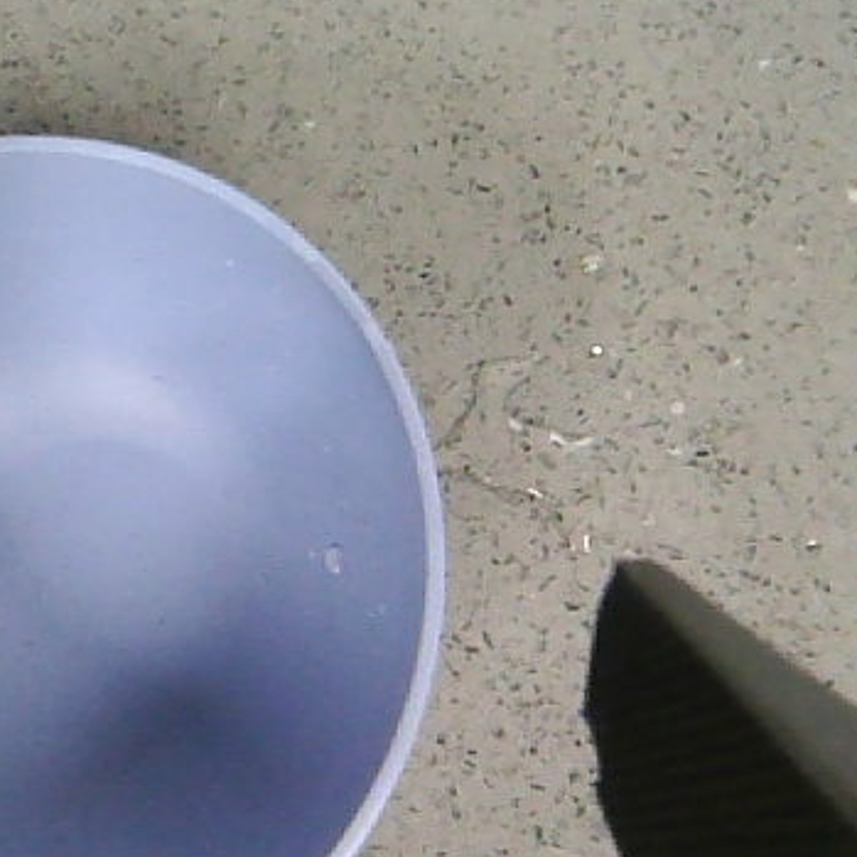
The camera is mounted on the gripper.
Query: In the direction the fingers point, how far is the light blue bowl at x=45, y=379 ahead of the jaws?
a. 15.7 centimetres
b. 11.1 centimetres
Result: a.
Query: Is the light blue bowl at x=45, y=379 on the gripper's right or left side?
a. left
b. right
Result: a.
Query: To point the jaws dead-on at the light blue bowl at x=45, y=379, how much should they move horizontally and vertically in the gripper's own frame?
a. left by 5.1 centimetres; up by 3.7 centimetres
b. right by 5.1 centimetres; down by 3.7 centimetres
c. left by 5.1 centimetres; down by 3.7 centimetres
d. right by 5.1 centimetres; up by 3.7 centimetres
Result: c.
